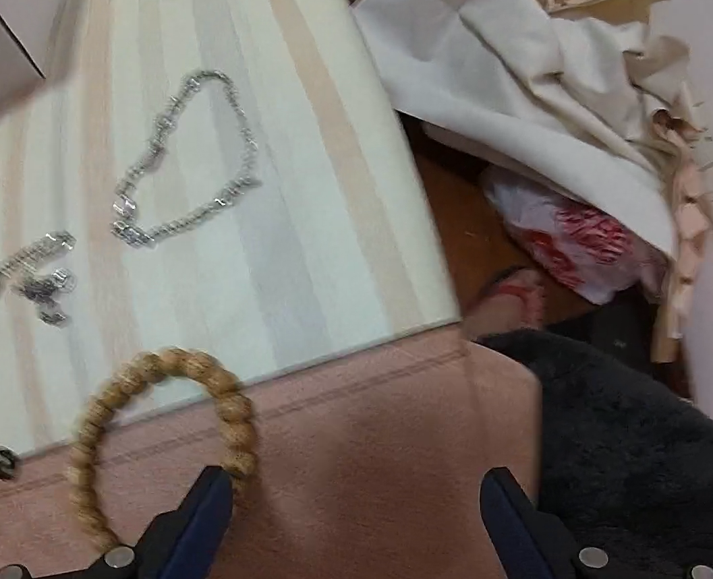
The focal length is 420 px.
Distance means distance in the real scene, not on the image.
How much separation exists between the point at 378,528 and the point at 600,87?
1.874 ft

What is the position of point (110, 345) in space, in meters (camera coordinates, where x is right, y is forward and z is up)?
(-0.090, 0.133, -0.017)

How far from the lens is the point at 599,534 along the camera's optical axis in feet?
0.436

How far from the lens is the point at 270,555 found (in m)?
0.121

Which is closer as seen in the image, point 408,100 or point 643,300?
point 408,100

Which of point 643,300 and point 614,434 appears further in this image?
point 643,300

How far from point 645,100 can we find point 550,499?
1.850 feet

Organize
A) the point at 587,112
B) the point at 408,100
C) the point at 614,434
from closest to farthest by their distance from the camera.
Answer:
the point at 614,434
the point at 587,112
the point at 408,100

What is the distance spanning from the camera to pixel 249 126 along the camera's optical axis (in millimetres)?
158

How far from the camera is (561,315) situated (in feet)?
1.997

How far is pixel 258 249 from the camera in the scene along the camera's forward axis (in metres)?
0.146

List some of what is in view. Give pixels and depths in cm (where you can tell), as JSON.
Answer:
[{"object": "dark fluffy cover", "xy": [661, 445], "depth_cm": 15.1}, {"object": "wooden bead bracelet", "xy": [156, 433]}]

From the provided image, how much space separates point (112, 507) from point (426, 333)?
13.4 centimetres

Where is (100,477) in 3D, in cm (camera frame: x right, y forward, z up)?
(-9.6, 12.1, -6.5)

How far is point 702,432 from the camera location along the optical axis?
14.2 cm

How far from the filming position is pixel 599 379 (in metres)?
0.225

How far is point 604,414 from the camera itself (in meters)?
0.197

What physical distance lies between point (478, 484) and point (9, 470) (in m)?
0.190
